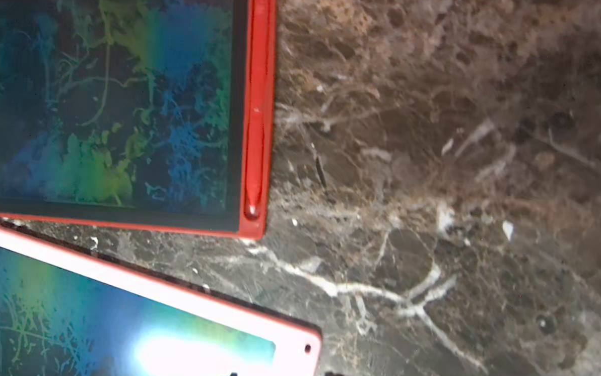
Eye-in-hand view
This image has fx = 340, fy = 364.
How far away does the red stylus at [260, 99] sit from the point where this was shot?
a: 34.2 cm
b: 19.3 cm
b
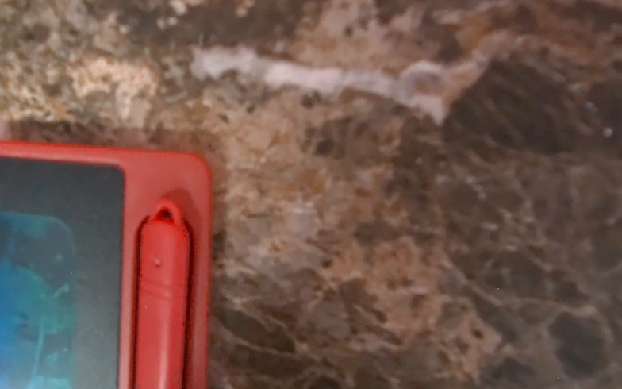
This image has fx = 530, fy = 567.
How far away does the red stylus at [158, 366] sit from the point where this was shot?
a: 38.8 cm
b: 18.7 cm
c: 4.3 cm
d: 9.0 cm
d
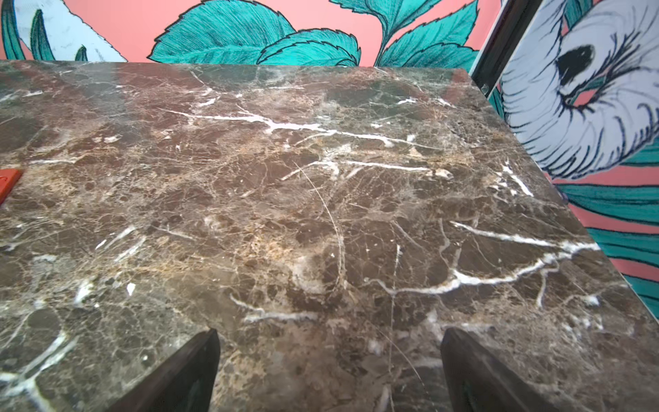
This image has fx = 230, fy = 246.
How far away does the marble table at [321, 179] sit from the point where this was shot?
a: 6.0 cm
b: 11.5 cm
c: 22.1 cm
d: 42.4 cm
c
